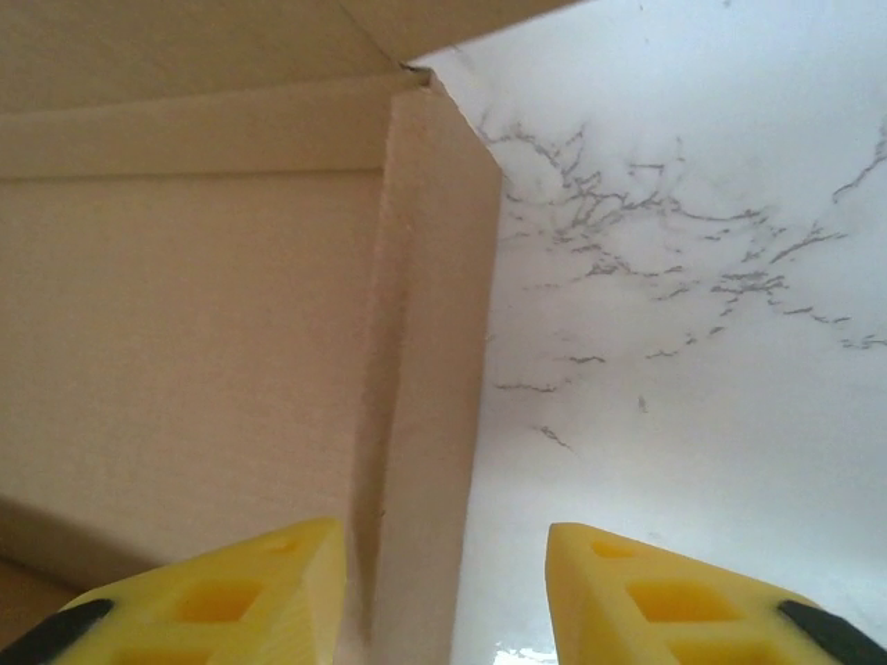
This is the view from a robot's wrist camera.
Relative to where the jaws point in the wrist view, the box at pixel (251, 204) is 3.6 centimeters up.
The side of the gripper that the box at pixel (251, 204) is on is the left.
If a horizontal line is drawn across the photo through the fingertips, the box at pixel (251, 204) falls above it.
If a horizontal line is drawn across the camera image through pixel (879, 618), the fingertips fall above it.
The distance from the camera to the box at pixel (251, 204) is 18.4 centimeters.
